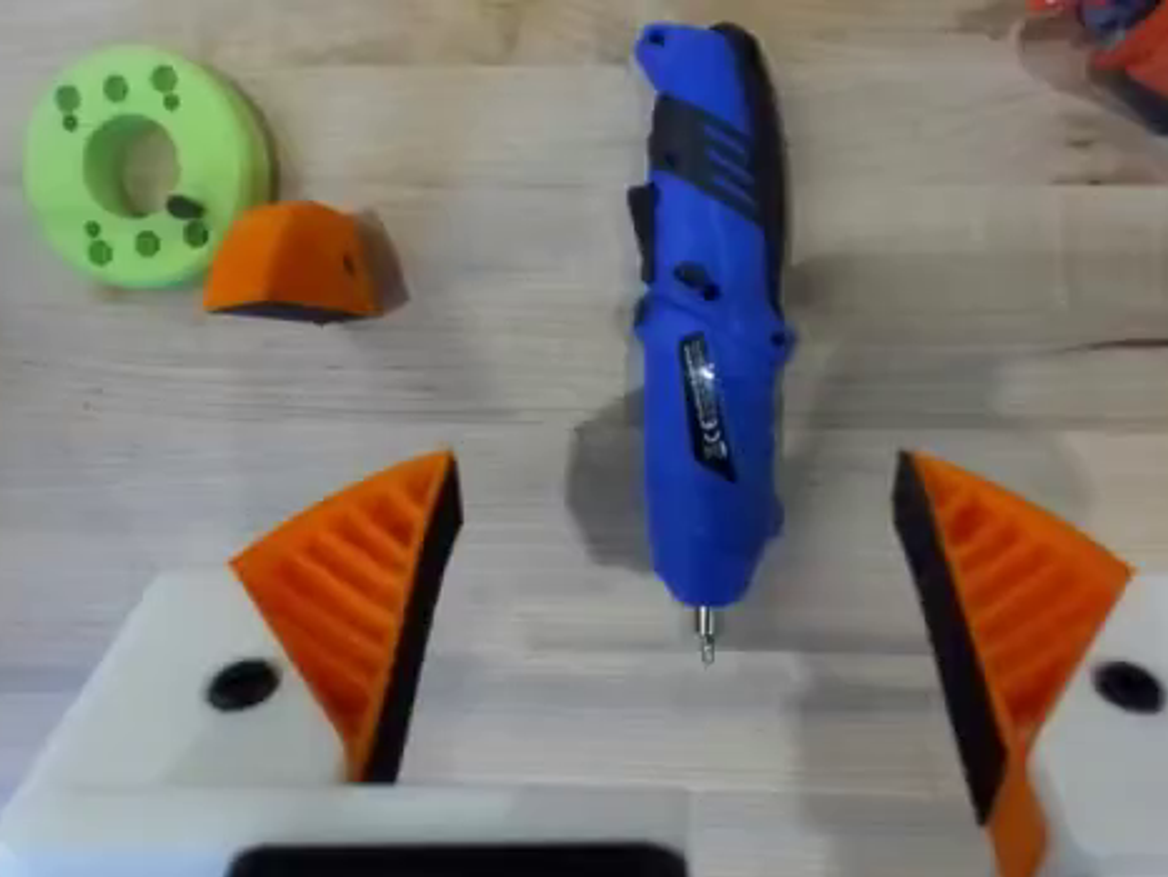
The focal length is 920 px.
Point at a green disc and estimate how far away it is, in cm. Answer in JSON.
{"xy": [131, 88], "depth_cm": 33.6}
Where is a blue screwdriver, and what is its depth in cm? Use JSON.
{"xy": [718, 337], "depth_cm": 31.0}
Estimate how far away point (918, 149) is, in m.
0.34
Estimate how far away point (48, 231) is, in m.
0.34
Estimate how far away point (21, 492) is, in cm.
37.3
